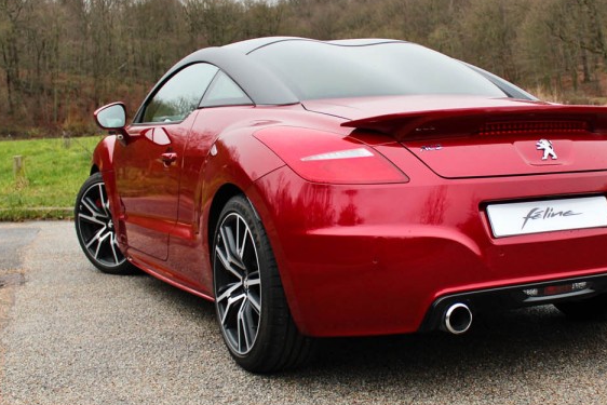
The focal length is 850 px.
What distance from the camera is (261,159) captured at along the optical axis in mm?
3284

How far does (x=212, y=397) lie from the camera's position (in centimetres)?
319

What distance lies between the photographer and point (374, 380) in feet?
10.7

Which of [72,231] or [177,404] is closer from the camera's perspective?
[177,404]

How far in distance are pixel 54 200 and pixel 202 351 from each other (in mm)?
9279

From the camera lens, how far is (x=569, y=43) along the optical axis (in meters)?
68.0

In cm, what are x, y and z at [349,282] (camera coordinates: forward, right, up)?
(298, 16, -28)

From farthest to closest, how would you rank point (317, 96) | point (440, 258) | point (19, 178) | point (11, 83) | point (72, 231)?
1. point (11, 83)
2. point (19, 178)
3. point (72, 231)
4. point (317, 96)
5. point (440, 258)

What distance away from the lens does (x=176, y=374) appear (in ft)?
11.6

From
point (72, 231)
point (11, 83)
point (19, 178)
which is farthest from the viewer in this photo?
point (11, 83)

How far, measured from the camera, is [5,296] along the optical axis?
207 inches

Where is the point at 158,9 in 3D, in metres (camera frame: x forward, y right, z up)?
(74.82, -12.51, 16.78)

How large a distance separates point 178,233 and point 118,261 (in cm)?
175

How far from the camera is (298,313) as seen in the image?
10.2 ft

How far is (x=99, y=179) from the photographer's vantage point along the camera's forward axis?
589 centimetres

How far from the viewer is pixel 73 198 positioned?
12763 millimetres

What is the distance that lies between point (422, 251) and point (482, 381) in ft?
2.08

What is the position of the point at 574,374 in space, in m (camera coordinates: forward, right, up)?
(3.19, 1.04, -0.66)

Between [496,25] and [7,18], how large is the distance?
133 feet

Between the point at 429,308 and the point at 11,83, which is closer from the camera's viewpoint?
the point at 429,308

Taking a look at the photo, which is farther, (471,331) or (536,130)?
(471,331)

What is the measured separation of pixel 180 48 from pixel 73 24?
873 centimetres

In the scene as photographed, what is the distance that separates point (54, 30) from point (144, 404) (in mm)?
71386
